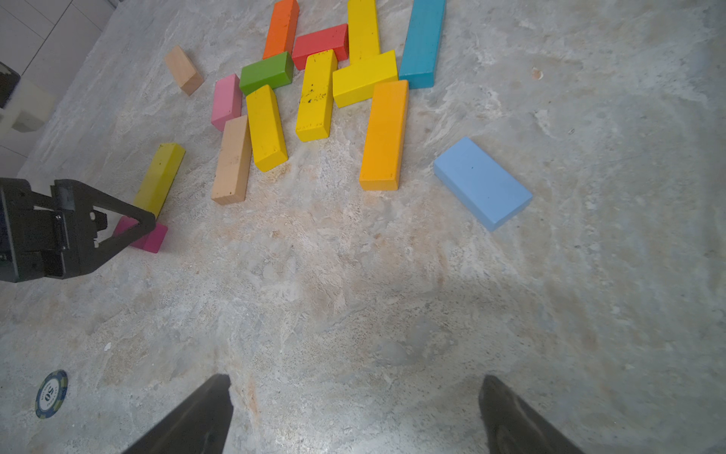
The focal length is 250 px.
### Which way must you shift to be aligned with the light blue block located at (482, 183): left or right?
Right.

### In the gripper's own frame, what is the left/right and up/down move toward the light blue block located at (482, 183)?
8.6 centimetres to the right, then 4.3 centimetres up.

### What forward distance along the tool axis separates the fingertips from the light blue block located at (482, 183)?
10.6 centimetres.

